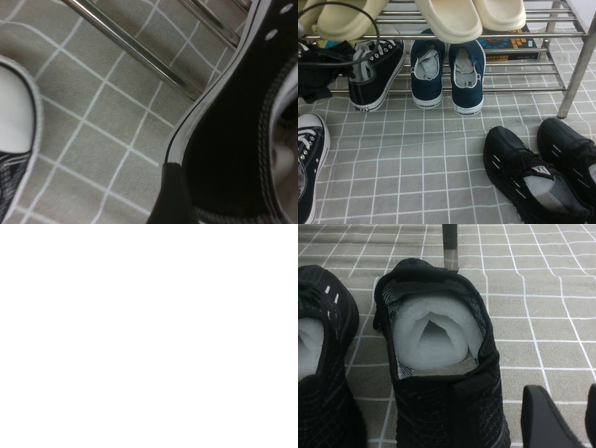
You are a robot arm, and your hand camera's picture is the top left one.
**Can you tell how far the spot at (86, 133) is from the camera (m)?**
Somewhere near 0.237m.

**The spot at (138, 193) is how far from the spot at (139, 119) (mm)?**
Best guess: 65mm.

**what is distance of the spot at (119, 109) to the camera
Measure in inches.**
Roughly 10.0in from the viewpoint.

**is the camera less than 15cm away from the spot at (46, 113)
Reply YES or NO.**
NO

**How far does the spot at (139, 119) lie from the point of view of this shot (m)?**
I'd say 0.263m.

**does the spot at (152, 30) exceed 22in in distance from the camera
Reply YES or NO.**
NO

